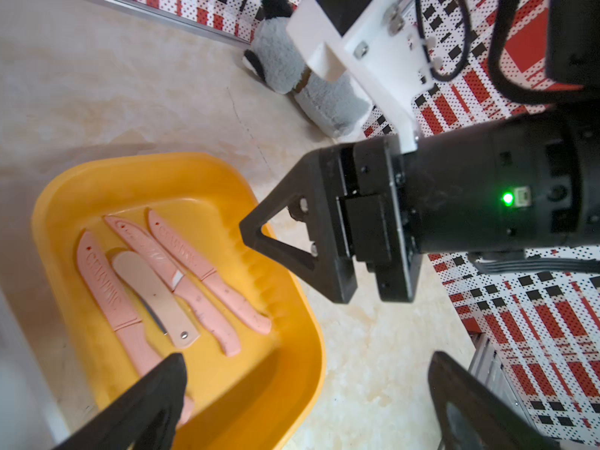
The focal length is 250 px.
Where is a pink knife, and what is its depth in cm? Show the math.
Position in the image: (165, 235)
Edge pixels: (148, 217), (268, 332)
Apparent size = sqrt((268 - 148)^2 + (332 - 217)^2) = 166 px
Real size ≈ 16.9 cm
Distance from the camera = focal length * real size / apparent size = 250 * 16.9 / 166 = 25.5 cm
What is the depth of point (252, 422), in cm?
22.5
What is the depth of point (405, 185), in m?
0.115
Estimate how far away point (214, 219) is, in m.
0.295
